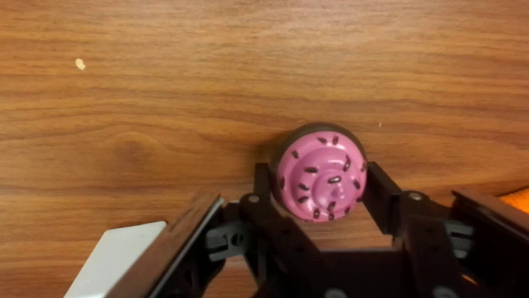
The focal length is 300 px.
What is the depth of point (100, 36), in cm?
15.5
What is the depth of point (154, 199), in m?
0.178
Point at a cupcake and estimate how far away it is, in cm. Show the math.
Pixel: (326, 174)
Edges: (289, 211), (351, 133)
Span in pixels = √((351 - 289)² + (211 - 133)²) = 100 px
Physical span ≈ 5.0 cm
Distance = focal length × physical span / span in pixels = 300 × 5.0 / 100 = 15.0 cm
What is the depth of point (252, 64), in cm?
16.5
